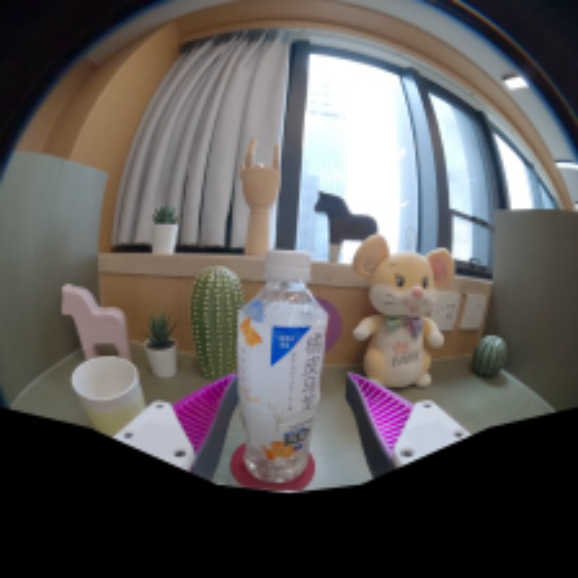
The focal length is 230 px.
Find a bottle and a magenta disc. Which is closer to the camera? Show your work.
Bottle: at (282, 331), depth ≈ 12.7 cm
Magenta disc: at (238, 470), depth ≈ 16.8 cm
Comparison: 12.7 < 16.8
Closer to the camera: bottle
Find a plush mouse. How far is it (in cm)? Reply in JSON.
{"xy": [403, 285], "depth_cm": 31.4}
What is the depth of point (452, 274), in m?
0.321
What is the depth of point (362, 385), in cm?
12.6
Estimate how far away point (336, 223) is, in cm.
44.9
